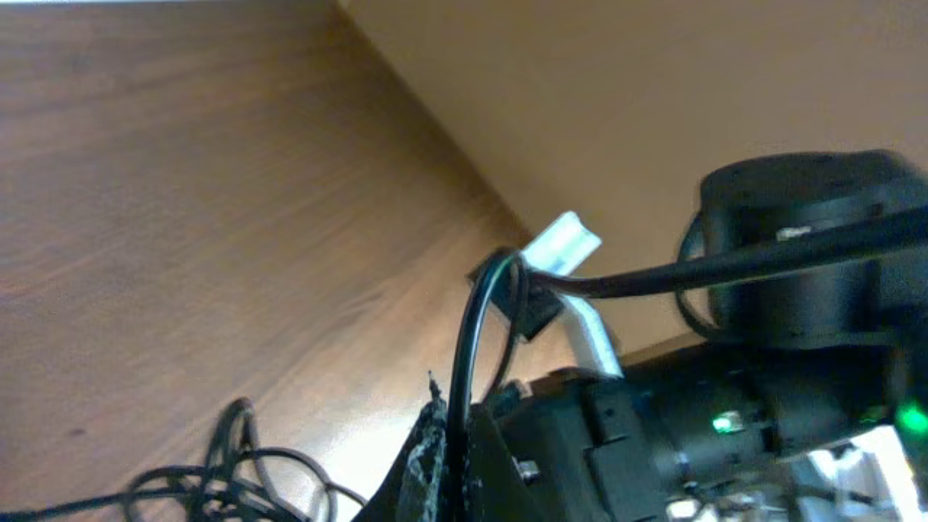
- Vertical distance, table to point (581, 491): 302 millimeters
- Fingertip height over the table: 332 millimeters
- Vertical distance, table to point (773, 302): 370 millimeters
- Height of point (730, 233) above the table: 373 millimeters
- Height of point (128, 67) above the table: 0 millimeters
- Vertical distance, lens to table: 405 millimeters
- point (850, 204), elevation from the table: 405 millimeters
